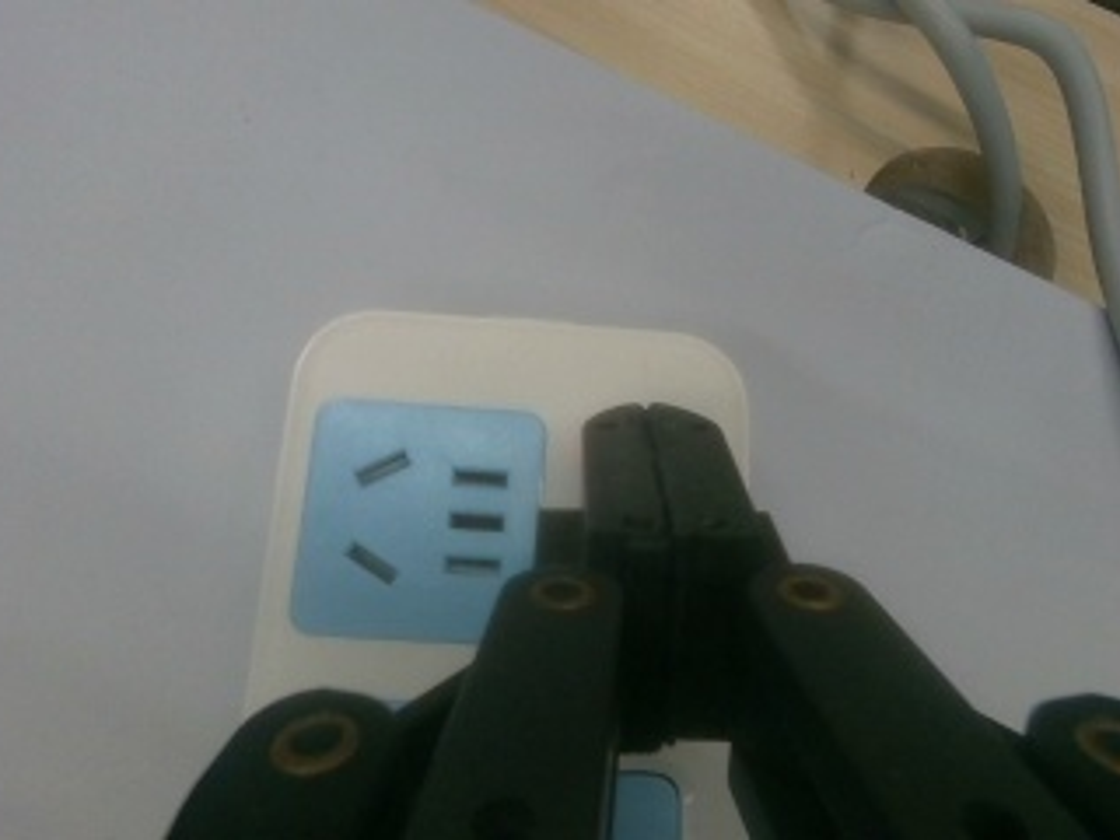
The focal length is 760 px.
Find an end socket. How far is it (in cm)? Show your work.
Pixel: (418, 519)
Opposite edges: (408, 639), (428, 402)
Apparent size = √((428 − 408)² + (639 − 402)²) = 238 px
True size ≈ 3.4 cm
Depth = focal length × true size ÷ apparent size = 760 × 3.4 ÷ 238 = 10.9 cm
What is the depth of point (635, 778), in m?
0.085
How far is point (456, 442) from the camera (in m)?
0.114
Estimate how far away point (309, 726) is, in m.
0.059
